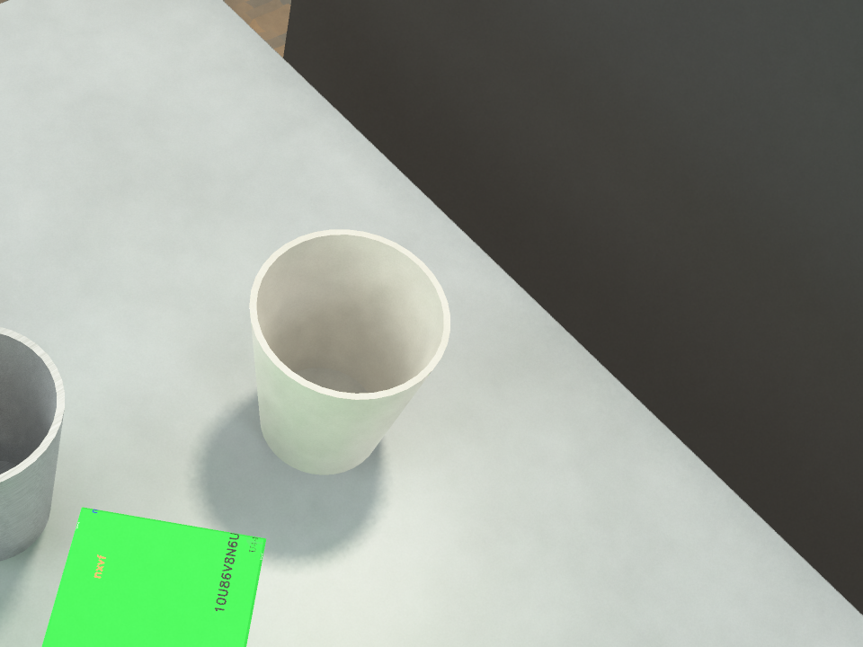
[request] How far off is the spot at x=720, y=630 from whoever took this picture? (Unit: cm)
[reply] 57.5
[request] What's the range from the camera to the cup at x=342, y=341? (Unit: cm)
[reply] 58.7
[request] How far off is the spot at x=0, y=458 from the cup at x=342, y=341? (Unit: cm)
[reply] 17.1
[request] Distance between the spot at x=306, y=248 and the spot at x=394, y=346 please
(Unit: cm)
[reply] 7.1
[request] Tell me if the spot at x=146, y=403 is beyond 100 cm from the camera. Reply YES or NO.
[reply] NO.
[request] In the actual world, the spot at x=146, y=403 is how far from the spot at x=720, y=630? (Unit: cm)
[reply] 30.5
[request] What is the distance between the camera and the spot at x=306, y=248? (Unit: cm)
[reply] 52.8
